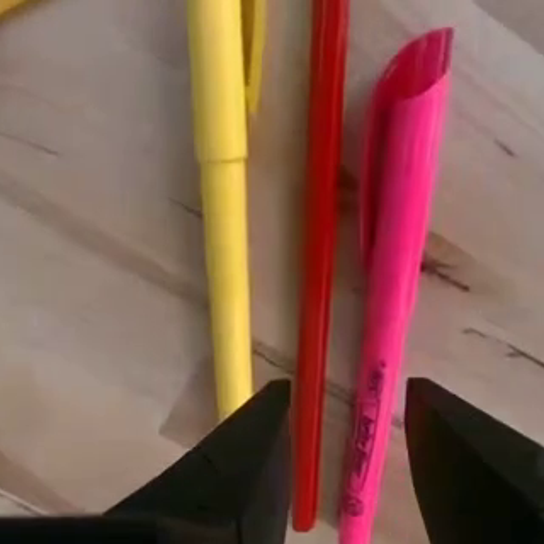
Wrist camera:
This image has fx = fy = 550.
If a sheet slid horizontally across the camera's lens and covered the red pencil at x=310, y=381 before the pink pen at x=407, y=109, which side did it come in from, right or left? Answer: left
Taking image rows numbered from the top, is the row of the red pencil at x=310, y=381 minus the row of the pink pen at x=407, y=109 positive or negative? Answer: positive
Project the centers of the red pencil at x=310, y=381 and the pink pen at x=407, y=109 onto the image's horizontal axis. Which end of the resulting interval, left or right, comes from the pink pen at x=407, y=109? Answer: right
